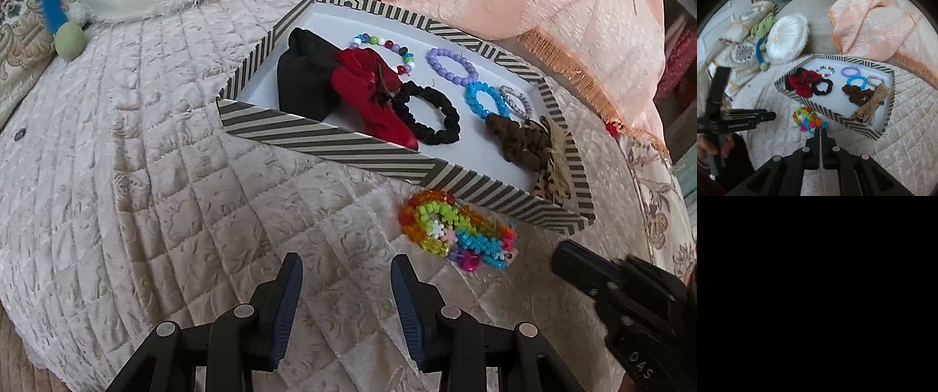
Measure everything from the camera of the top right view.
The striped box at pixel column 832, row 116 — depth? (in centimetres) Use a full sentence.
The camera sees the striped box at pixel column 832, row 116 at a depth of 17 centimetres.
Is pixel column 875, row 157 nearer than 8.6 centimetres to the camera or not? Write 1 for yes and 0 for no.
0
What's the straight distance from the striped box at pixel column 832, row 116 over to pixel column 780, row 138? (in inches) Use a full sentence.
Going straight from the striped box at pixel column 832, row 116 to pixel column 780, row 138 covers 5 inches.
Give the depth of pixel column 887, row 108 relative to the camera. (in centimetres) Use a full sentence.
The camera sees pixel column 887, row 108 at a depth of 16 centimetres.
